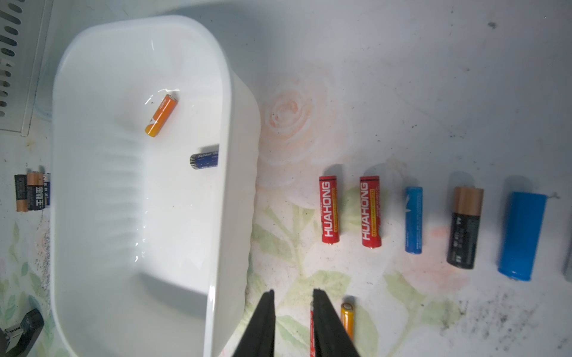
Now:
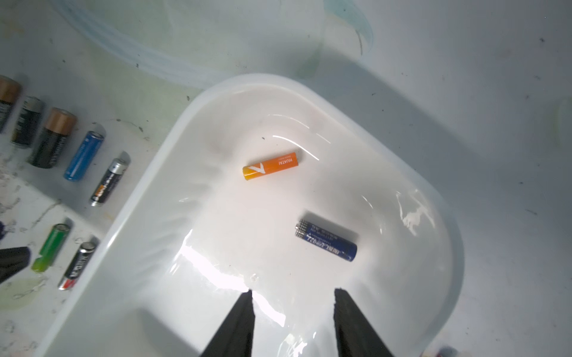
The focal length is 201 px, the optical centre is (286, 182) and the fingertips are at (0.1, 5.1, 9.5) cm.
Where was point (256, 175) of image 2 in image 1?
[154, 127]
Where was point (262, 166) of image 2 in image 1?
[154, 118]
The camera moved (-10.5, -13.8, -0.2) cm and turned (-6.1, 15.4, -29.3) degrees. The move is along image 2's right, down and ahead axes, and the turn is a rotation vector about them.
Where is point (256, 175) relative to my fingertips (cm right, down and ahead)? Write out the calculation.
Same point in image 1: (154, 127)
Lens distortion: small
Without the rotation = (154, 127) rotated by (6.1, -15.4, 29.3) degrees = (118, -5)
Disparity in y = -5 - 175 = -180 px
Pixels from centre = -5 - 182 = -187 px
Depth = (focal length * move down - pixels from centre * move ahead) / disparity = (201 * (-13.8) - (-187) * (-0.2)) / (-180) = (-2773.8 - 37.4) / (-180) = -2811.2 / (-180) = 15.6 cm
Right of the camera = (x - centre x) * depth / focal length = (256 - 286) * 15.6 / 201 = -2.3 cm
Down from the camera = (y - centre y) * depth / focal length = (175 - 182) * 15.6 / 201 = -0.5 cm
From the fingertips = (right, down, depth) - fingertips = (-2.3, -0.5, 15.6) - (0.1, 5.1, 9.5) = (-2.4, -5.6, 6.1) cm
Between the fingers? no
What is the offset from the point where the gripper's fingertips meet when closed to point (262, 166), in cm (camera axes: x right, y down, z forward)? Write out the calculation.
Same point in image 1: (154, 118)
Lens distortion: small
Without the rotation = (154, 118) rotated by (6.1, -15.4, 29.3) degrees = (123, -15)
Disparity in y = -15 - 166 = -181 px
Pixels from centre = -15 - 182 = -197 px
Depth = (focal length * move down - pixels from centre * move ahead) / disparity = (201 * (-13.8) - (-197) * (-0.2)) / (-181) = (-2773.8 - 39.4) / (-181) = -2813.2 / (-181) = 15.5 cm
Right of the camera = (x - centre x) * depth / focal length = (262 - 286) * 15.5 / 201 = -1.9 cm
Down from the camera = (y - centre y) * depth / focal length = (166 - 182) * 15.5 / 201 = -1.2 cm
From the fingertips = (right, down, depth) - fingertips = (-1.9, -1.2, 15.5) - (0.1, 5.1, 9.5) = (-2.0, -6.3, 6.0) cm
Between the fingers? no
